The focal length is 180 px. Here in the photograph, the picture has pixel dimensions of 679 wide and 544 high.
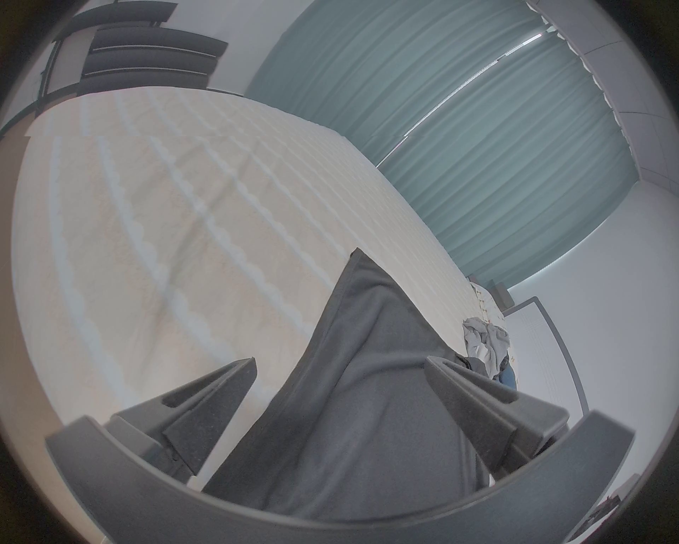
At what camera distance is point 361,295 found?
262 millimetres

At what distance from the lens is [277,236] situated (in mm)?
231

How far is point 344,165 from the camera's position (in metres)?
0.626

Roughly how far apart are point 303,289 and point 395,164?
4.960ft

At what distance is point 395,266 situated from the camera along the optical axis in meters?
0.418

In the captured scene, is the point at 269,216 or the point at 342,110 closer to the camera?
the point at 269,216

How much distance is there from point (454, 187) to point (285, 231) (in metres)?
1.547

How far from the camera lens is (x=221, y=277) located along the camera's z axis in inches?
6.14

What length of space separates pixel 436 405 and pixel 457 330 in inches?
13.64

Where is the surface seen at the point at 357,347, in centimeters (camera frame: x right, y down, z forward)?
(2.4, 9.2, 21.2)

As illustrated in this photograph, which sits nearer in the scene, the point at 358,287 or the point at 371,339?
the point at 371,339

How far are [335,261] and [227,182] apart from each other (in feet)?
0.639

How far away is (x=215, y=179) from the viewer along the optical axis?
0.671 ft

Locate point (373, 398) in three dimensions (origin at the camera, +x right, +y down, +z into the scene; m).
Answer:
(0.042, 0.149, 0.187)

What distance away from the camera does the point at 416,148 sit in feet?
3.960

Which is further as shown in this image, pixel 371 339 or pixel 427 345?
pixel 427 345

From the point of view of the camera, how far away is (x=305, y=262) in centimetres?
23.9

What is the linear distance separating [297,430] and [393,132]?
5.588 ft

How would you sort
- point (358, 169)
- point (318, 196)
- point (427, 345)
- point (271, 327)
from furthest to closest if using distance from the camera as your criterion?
1. point (358, 169)
2. point (318, 196)
3. point (427, 345)
4. point (271, 327)

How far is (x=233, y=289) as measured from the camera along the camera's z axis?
6.25 inches

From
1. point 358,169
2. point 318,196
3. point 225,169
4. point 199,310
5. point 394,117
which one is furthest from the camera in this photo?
point 394,117

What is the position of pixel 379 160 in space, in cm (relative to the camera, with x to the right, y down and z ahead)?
(34.5, -91.2, 135.3)

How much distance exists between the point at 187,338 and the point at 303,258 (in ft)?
0.531
